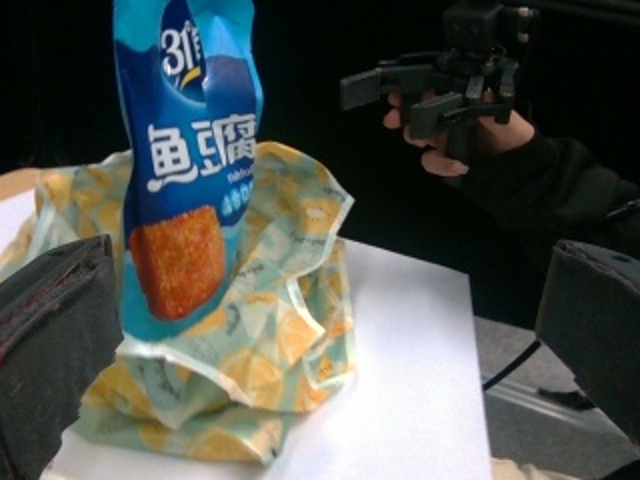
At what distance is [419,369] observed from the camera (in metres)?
0.36

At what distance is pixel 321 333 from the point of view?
266 millimetres

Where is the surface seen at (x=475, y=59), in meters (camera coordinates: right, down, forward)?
(0.122, -0.144, 0.354)

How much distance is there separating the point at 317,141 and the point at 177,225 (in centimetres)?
75.6

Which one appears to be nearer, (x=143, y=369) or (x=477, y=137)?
(x=143, y=369)

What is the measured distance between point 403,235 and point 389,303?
756mm

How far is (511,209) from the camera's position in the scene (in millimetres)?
414

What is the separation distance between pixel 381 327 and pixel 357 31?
2.200ft

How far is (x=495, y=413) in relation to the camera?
1195 mm

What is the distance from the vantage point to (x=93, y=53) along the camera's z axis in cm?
127.1

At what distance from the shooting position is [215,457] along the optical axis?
23.9 cm

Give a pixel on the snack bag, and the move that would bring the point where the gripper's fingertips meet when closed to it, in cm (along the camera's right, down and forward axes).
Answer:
[191, 171], offset (-8.5, -5.3, 16.4)

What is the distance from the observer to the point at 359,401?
312 mm

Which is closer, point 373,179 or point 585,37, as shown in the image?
point 585,37

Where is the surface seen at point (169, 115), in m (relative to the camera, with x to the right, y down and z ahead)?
(-0.093, -0.077, 0.261)

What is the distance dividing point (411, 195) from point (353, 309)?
716 mm

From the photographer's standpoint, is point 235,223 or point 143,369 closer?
point 143,369

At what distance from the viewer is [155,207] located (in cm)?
25.4
